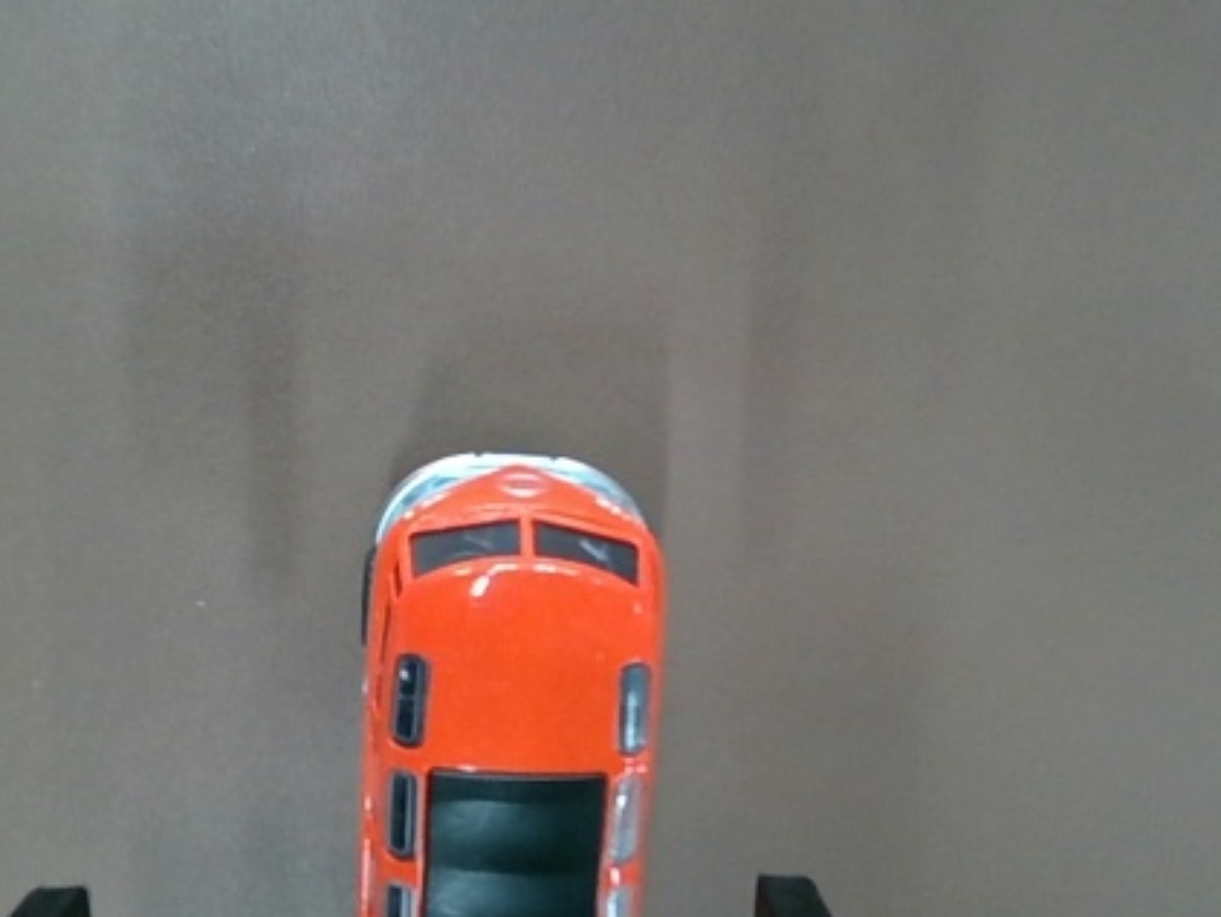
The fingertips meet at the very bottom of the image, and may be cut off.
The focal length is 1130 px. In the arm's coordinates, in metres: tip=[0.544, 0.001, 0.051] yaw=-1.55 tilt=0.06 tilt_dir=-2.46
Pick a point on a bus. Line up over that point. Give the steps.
Bus: pixel (507, 846)
Going straight down, the gripper lands at: (431, 885)
Error right in the image: about 0.011 m
Error up in the image: about 0.006 m
Image right, in the arm's axes = (cos(yaw), sin(yaw)) = (cos(-1.55), sin(-1.55)) = (0.021, -1.000)
Image up, in the arm's axes = (-sin(yaw), cos(yaw)) = (1.000, 0.021)
Move = error right * image right + error up * image up = 0.011 * (0.021, -1.000) + 0.006 * (1.000, 0.021) = (0.006, -0.011) m
New position = tip + move = (0.544, 0.001) + (0.006, -0.011) = (0.550, -0.010) m
Length of the move = sqrt(0.006^2 + (-0.011)^2) = 0.013 m
Lined up before moving (within 0.02 m)? 0.013 < 0.02, so yes
